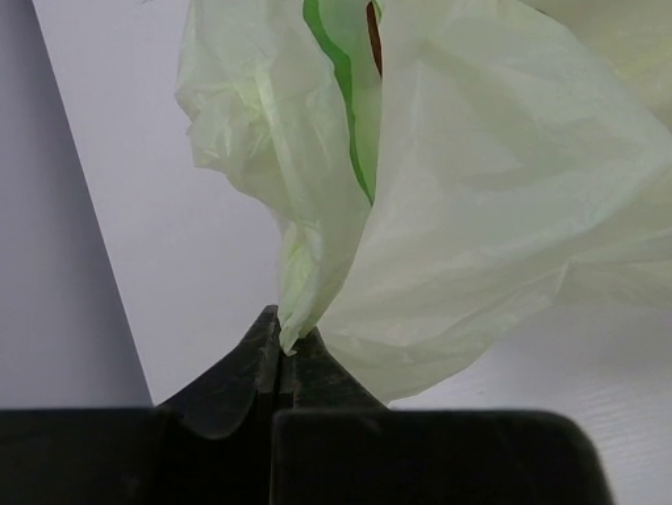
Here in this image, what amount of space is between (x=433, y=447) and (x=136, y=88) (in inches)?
18.95

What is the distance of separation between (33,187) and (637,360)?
0.489m

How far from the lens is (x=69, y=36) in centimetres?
48.4

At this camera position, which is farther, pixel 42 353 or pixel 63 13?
pixel 63 13

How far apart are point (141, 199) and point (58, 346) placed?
0.142 m

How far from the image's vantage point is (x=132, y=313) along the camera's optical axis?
43.4 centimetres

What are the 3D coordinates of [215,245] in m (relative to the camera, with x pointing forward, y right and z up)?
(0.409, -0.097, 0.006)

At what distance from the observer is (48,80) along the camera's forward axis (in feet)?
1.631

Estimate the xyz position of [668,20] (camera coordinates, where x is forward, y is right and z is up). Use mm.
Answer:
(299, 186, 130)

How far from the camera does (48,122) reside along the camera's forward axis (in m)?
0.488

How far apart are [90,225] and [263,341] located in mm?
419

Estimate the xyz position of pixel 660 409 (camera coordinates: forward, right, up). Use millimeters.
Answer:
(294, 181, -88)

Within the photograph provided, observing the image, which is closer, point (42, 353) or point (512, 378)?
point (512, 378)

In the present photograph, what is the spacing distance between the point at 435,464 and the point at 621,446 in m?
0.326

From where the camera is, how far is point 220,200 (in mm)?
409

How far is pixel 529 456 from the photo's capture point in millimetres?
32

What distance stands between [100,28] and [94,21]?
1.2 centimetres

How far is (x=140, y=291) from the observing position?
0.434m

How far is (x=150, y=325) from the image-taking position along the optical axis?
428 mm

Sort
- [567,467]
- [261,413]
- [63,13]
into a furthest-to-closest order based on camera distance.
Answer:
[63,13] > [261,413] > [567,467]

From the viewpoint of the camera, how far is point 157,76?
439 mm

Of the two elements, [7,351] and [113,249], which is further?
[113,249]

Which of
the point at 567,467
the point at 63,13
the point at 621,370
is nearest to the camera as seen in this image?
the point at 567,467
